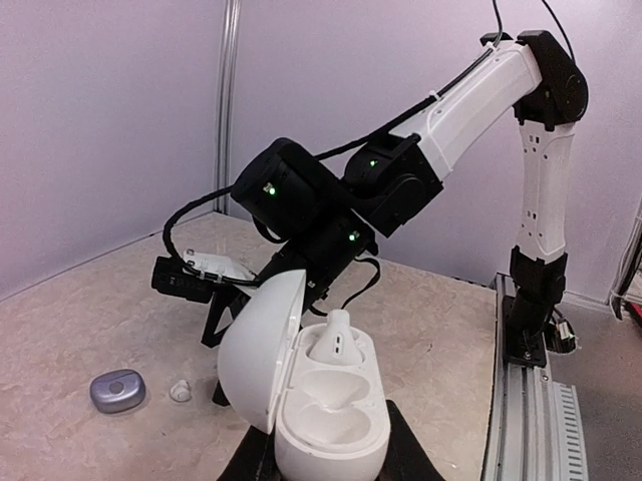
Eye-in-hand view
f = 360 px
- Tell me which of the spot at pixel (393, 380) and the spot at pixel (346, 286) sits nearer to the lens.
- The spot at pixel (393, 380).
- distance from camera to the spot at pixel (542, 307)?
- Approx. 17.8 in.
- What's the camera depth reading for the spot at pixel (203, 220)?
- Approx. 32.7 in.
